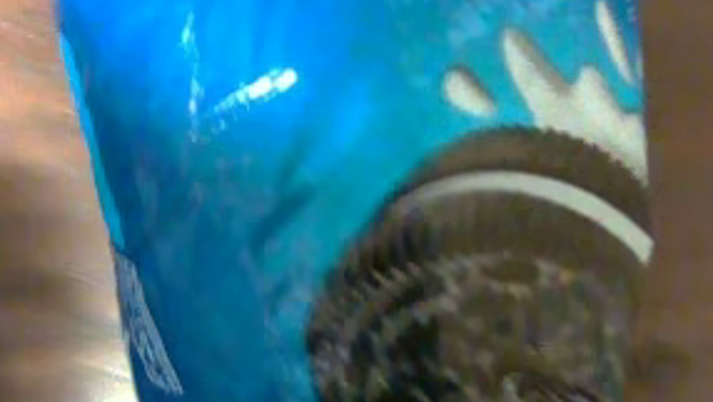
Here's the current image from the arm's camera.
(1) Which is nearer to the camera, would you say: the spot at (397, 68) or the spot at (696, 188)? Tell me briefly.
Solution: The spot at (397, 68) is closest.
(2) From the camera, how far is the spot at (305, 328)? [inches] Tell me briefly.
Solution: The camera is 2.6 in from the spot at (305, 328).
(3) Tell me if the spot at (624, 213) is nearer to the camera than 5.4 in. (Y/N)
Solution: Y.
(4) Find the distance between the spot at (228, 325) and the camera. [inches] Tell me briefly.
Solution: It's 2.7 in away.
